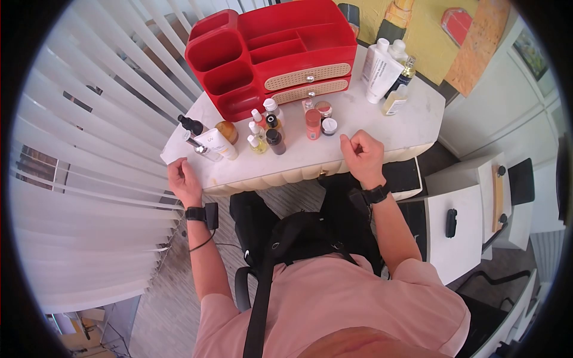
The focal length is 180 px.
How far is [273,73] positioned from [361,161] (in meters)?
0.264

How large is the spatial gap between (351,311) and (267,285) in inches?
6.77

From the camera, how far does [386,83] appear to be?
0.344m

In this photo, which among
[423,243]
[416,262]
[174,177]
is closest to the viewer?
[416,262]

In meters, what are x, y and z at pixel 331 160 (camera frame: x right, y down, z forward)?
(0.097, -0.043, 0.437)

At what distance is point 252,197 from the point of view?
67.0 cm

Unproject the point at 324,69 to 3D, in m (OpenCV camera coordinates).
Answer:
(0.073, -0.236, 0.344)

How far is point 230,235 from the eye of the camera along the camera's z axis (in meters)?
1.089

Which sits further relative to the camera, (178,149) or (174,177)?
(178,149)

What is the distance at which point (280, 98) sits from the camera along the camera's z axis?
0.409m

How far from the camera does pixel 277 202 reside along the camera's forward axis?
1130 millimetres

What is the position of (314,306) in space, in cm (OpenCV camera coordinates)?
(3.8, 20.7, 24.1)

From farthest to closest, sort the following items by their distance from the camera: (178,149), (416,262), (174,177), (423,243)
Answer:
(423,243) > (178,149) > (174,177) > (416,262)

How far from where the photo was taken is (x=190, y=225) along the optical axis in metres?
0.404

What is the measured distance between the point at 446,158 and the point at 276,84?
1.216 metres

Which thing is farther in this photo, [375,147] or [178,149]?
[178,149]

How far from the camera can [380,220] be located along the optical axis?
382 millimetres

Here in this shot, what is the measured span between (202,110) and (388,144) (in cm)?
54.0

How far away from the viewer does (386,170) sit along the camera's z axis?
54.2cm

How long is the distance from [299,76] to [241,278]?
591mm

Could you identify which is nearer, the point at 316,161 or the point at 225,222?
the point at 316,161

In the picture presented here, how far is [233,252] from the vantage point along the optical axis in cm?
107.3

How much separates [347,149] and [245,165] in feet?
0.809
